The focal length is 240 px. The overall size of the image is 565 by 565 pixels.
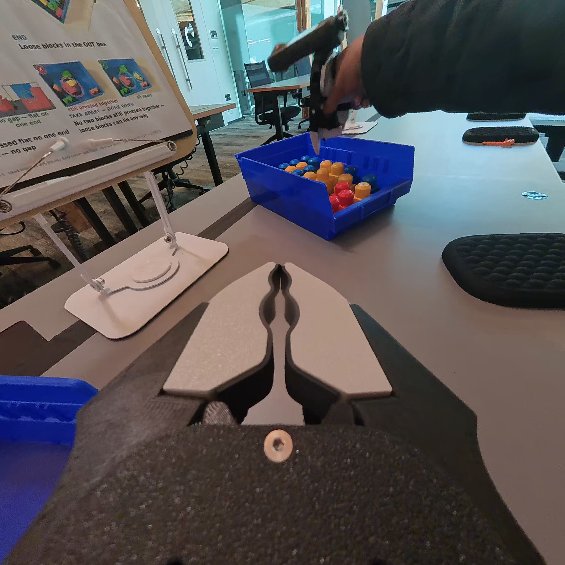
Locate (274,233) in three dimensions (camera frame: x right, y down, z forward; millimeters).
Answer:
(-14, -93, 449)

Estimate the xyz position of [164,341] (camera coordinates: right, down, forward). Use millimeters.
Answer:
(-38, 19, 77)

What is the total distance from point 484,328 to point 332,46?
433mm

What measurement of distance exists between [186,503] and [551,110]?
444mm

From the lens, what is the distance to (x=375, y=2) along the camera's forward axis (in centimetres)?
496.9

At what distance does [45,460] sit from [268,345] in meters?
0.277

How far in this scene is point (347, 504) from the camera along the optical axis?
4.2 cm

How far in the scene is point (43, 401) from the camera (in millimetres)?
163

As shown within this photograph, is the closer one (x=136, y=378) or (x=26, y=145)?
(x=136, y=378)

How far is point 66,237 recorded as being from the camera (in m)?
2.150

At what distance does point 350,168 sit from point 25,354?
0.600 metres

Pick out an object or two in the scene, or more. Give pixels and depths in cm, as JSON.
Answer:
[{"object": "blue bin", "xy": [293, 195], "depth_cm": 41.5}, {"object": "white stand", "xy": [146, 284], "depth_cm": 36.6}, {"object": "instruction sheet", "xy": [76, 91], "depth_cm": 25.9}]

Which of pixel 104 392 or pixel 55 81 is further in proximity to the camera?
pixel 55 81

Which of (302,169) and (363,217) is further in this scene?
(302,169)

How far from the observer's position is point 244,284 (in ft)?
0.348

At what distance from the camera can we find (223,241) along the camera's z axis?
1.473 ft

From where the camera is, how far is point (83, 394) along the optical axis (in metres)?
0.153

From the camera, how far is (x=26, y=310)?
363 mm
